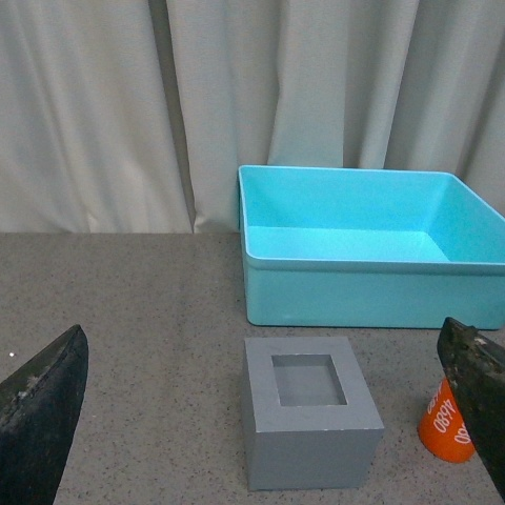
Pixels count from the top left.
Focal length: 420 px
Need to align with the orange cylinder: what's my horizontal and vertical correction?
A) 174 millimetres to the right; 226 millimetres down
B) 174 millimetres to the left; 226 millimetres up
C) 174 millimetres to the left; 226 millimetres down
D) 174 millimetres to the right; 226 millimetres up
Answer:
A)
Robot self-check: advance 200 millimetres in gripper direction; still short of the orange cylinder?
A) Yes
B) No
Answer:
B)
